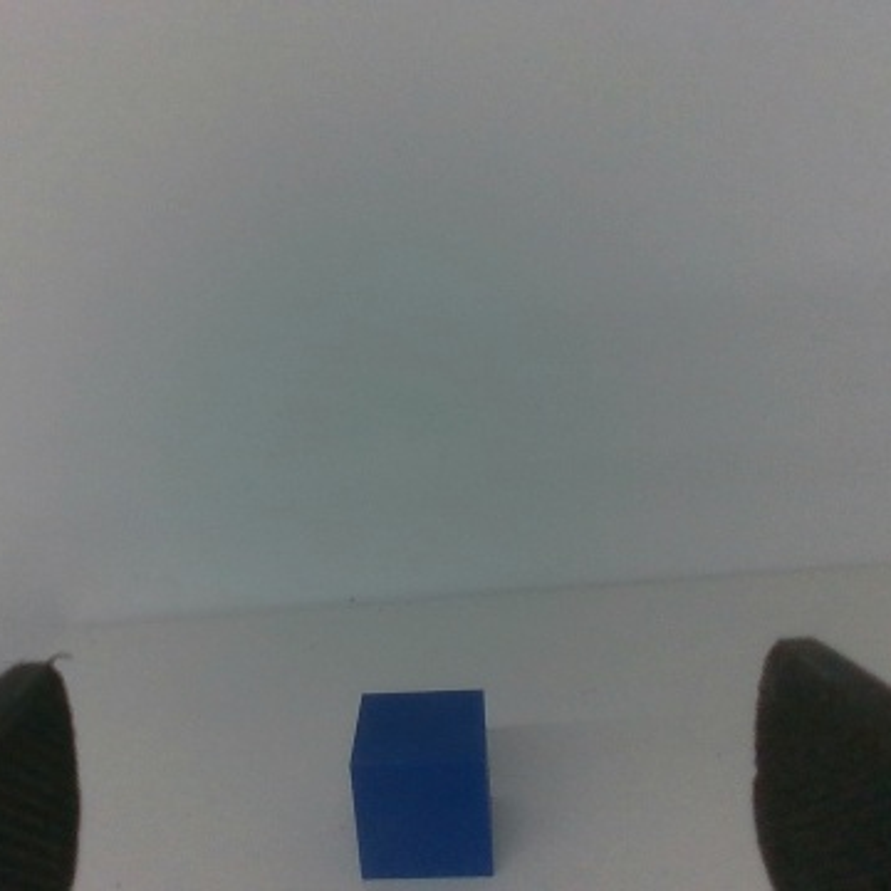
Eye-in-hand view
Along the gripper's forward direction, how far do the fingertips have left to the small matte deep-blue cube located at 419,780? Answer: About 24.1 cm.
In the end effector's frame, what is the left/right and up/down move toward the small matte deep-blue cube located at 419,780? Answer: Right by 1.2 cm and down by 19.0 cm.
